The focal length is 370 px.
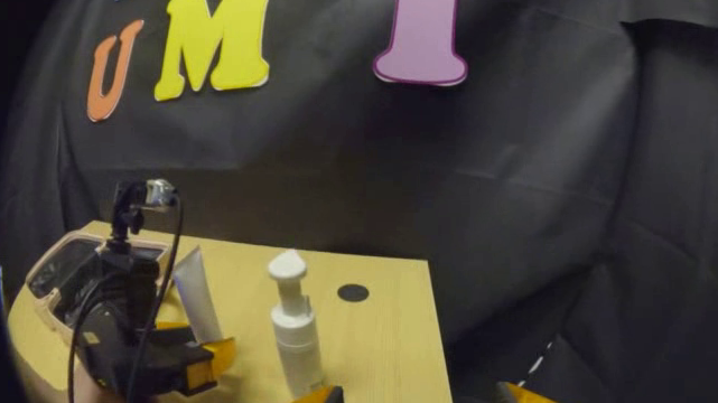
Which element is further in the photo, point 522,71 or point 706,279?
point 522,71

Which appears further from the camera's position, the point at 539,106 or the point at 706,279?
the point at 539,106

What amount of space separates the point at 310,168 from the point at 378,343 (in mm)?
394

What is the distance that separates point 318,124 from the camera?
0.685 metres

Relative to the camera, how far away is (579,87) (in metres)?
0.604

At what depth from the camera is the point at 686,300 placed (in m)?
0.431

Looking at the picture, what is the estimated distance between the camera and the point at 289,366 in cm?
38.0

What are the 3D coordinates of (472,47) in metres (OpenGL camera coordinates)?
(0.191, 0.329, -0.602)

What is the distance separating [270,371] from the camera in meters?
0.438

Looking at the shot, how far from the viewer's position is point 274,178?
735mm

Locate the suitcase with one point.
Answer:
[67, 265]

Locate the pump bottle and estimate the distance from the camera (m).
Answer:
[295, 327], 0.357 m

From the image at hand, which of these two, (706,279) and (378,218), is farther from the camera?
(378,218)

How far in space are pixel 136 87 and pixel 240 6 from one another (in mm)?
312

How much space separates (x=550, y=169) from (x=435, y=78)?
0.978ft

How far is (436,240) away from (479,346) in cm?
35.7

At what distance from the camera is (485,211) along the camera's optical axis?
0.703m

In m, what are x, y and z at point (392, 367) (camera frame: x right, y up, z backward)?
(0.042, -0.258, -0.460)

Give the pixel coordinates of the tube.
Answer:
(194,293)

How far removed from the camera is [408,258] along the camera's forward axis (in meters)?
0.762
